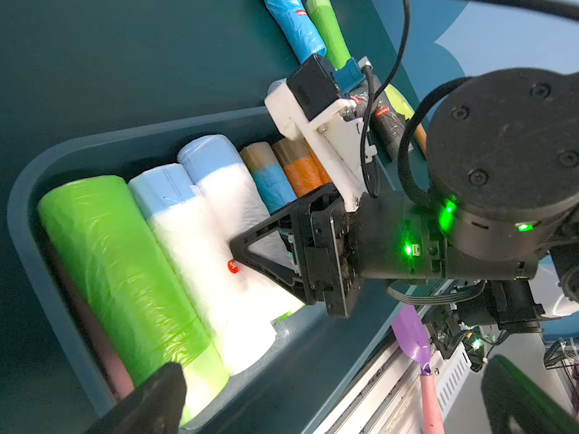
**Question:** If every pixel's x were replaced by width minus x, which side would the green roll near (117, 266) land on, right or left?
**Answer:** Right.

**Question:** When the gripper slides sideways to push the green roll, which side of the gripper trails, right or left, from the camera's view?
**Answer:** Right.

